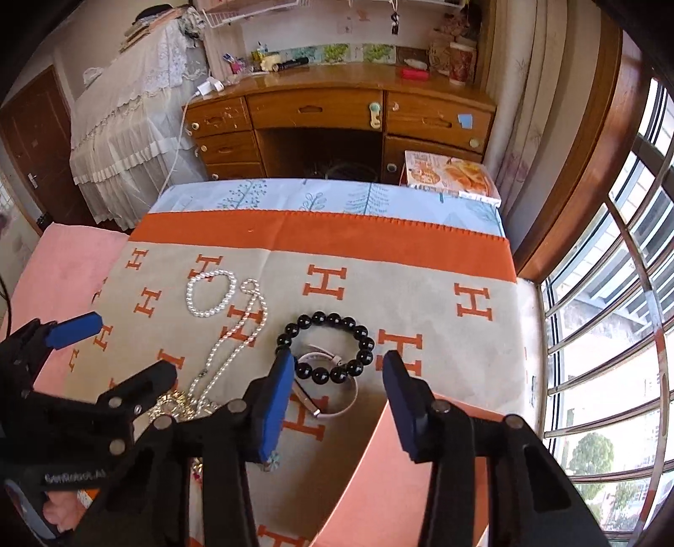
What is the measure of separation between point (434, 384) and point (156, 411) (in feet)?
1.009

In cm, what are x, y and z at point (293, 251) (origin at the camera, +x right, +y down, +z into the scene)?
(-5.6, -4.9, 32.1)

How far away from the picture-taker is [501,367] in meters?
0.223

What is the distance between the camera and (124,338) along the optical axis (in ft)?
0.884

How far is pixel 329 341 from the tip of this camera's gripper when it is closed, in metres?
0.129

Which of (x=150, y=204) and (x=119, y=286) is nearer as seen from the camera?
(x=119, y=286)

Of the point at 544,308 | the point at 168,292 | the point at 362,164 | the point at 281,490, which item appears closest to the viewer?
the point at 281,490

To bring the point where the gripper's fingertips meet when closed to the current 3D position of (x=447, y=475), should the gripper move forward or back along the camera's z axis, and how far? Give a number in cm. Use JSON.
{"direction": "back", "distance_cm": 8.1}

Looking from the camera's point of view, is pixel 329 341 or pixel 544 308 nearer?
pixel 329 341

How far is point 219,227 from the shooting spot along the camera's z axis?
359 mm

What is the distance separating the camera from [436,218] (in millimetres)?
340

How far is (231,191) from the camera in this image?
0.414 meters

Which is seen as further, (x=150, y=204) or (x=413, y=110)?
(x=150, y=204)

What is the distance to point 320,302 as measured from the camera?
28.1 cm

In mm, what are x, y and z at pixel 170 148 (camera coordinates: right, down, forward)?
(-772, -653, 865)

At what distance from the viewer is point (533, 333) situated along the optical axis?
0.584 metres

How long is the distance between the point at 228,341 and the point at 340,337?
4.84 inches

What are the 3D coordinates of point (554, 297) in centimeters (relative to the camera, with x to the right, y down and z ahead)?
(67.7, 2.4, 59.3)

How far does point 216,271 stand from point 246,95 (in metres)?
0.786

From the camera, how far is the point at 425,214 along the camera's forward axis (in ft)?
1.132

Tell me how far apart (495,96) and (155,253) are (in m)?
0.941

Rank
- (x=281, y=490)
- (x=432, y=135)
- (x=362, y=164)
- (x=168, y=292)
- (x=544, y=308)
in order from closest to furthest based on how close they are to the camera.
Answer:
(x=281, y=490) < (x=168, y=292) < (x=544, y=308) < (x=432, y=135) < (x=362, y=164)

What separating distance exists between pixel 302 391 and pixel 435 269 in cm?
20.3

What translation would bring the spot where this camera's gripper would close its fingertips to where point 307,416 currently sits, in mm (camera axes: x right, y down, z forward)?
(-30, 81, 89)

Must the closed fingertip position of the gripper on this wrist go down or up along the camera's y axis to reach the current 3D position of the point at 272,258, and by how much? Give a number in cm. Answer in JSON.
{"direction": "up", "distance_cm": 7.7}

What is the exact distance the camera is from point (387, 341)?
25.2cm

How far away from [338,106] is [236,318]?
74.4cm
